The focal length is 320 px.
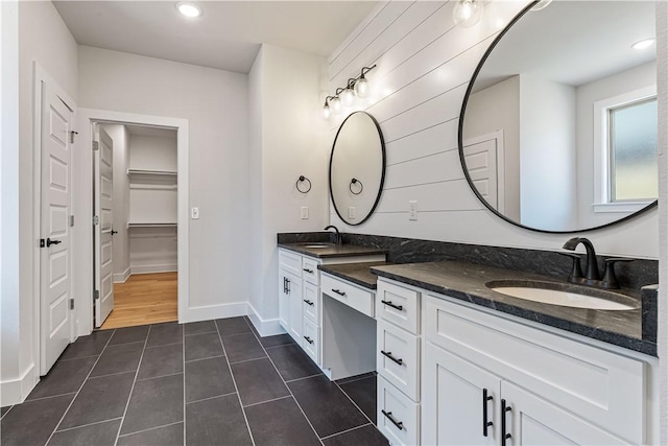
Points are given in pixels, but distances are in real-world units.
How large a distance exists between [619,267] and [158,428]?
2128 millimetres

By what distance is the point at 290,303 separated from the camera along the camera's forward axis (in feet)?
8.50

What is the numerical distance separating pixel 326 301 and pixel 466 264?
2.97 feet

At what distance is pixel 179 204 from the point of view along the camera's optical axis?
3217mm

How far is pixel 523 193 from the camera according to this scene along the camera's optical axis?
1.41 metres

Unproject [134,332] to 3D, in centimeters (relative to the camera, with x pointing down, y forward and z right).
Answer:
(100, 291, -183)

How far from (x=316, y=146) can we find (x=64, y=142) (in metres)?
2.04

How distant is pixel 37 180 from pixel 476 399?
2.67 m

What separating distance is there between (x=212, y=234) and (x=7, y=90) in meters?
1.86

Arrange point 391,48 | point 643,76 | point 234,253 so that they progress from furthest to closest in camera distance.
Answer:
point 234,253 → point 391,48 → point 643,76

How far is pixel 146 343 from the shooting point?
268cm

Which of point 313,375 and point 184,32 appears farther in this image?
point 184,32

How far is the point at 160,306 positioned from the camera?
3.72 meters

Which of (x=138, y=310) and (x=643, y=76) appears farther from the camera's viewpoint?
(x=138, y=310)

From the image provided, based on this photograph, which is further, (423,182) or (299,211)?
(299,211)

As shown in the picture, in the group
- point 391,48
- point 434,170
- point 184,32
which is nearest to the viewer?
point 434,170

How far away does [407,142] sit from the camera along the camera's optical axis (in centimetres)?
210

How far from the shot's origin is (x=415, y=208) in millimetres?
2027

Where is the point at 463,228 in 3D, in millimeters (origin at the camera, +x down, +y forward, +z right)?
(28, 1697, 695)

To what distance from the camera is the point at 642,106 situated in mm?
1064

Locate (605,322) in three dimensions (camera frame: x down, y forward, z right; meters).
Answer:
(0.23, 0.72, 0.62)

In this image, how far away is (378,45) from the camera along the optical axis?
2398 mm

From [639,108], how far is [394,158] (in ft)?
4.33
